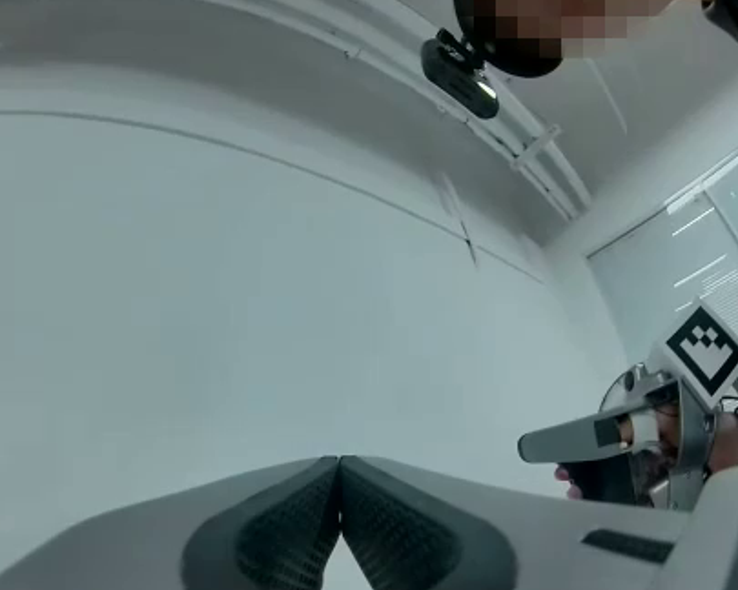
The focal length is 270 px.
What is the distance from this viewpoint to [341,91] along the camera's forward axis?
1497 mm

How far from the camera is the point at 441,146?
1947 mm

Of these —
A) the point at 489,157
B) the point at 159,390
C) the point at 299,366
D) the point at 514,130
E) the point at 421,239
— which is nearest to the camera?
the point at 159,390

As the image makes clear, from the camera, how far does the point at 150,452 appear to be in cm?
32.4

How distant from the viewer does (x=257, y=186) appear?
0.757m

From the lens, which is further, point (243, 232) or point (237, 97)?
point (237, 97)

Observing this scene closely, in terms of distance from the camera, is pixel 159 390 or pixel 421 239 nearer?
pixel 159 390

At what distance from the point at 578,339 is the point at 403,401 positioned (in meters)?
1.964

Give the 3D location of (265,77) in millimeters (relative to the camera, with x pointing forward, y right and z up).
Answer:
(1152, -487, 1119)

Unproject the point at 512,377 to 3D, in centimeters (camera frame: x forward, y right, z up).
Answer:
(106.0, 60.5, -33.2)

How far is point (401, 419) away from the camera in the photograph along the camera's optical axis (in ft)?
2.144

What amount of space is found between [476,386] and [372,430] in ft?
1.548

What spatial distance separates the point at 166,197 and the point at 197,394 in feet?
1.625

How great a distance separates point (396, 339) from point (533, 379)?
83.1 cm

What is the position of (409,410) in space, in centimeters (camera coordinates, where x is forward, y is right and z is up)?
(68.1, 11.0, -30.1)

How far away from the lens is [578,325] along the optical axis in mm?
2001

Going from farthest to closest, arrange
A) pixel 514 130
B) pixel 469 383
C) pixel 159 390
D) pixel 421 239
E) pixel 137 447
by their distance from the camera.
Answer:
pixel 514 130
pixel 421 239
pixel 469 383
pixel 159 390
pixel 137 447

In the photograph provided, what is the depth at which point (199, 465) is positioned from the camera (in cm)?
36.1

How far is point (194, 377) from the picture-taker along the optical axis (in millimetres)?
429

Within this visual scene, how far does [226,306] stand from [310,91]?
4.495 ft

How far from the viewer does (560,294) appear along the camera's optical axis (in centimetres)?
203.7

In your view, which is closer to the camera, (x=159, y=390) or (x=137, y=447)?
(x=137, y=447)

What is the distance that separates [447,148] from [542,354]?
157.8 centimetres
